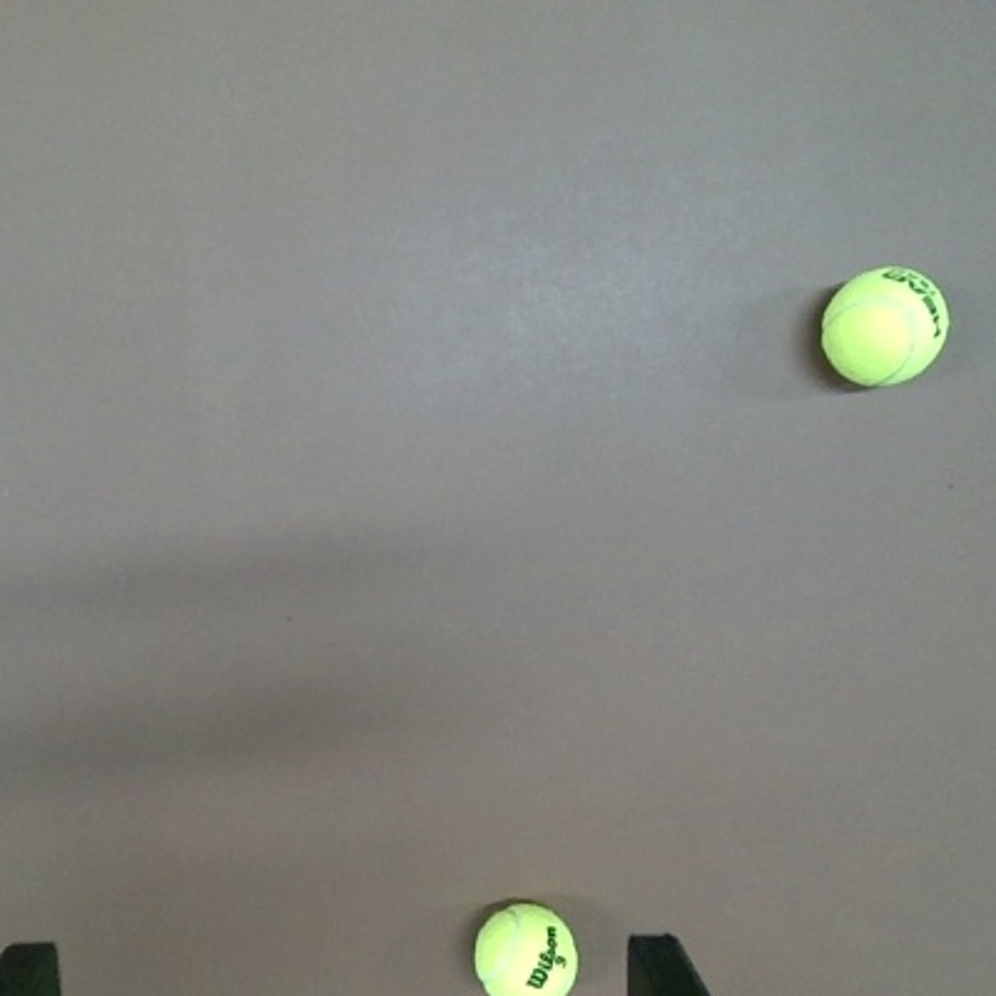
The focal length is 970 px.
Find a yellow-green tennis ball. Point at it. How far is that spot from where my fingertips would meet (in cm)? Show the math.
Where the fingertips would meet: pixel (346, 952), depth ≈ 16.4 cm
Yellow-green tennis ball: pixel (887, 322), depth ≈ 54.2 cm
Ahead = object depth - fingertip depth = 54.2 - 16.4 = 37.8 cm
Right of the fingertips ≈ 28.2 cm
Down from the fingertips ≈ -21.8 cm
Total distance = √(ahead² + right² + down²) = √(37.8² + 28.2² + (-21.8)²) = 52.0 cm
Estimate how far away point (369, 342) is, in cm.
59.9
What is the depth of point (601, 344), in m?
0.60
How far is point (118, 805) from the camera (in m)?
0.67
